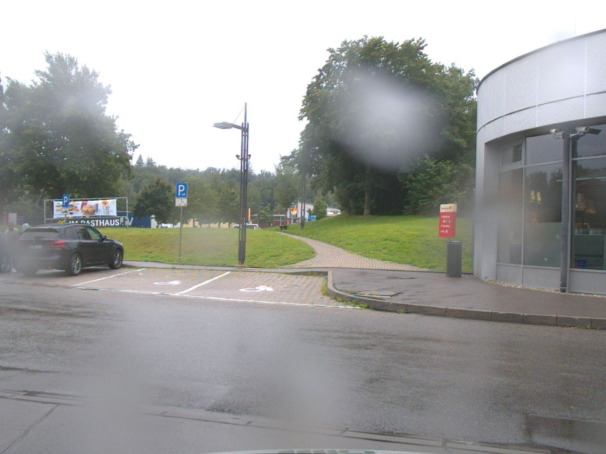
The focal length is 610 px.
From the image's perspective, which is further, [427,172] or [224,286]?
[427,172]

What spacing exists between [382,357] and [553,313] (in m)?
4.34

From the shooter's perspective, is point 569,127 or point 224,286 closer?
point 569,127

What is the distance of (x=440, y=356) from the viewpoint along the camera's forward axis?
24.8 feet

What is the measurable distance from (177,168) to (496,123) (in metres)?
13.6

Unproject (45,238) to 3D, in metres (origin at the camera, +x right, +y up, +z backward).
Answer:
(-8.18, -0.36, -19.34)

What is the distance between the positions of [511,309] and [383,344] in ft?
11.9

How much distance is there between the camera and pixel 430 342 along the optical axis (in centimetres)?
833

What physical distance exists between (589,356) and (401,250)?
19449 mm

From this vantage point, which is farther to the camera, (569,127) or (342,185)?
(342,185)

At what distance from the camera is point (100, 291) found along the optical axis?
1511cm

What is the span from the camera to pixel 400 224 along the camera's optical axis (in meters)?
35.3

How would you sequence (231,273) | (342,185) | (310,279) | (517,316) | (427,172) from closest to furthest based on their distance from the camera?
(517,316) → (310,279) → (231,273) → (427,172) → (342,185)

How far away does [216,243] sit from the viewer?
2793cm

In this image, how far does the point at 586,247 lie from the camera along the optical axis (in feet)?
47.2

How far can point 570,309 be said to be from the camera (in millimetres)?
10442

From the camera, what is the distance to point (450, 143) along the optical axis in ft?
141

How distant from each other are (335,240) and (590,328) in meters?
24.5

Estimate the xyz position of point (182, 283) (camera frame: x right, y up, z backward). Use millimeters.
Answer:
(-3395, -1527, -17175)

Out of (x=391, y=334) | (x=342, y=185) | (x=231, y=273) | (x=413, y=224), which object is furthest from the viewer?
(x=342, y=185)

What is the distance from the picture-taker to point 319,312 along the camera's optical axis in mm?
11231

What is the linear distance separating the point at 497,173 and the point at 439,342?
32.4ft

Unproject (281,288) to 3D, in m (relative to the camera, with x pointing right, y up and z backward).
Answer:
(-0.55, -1.51, -15.74)
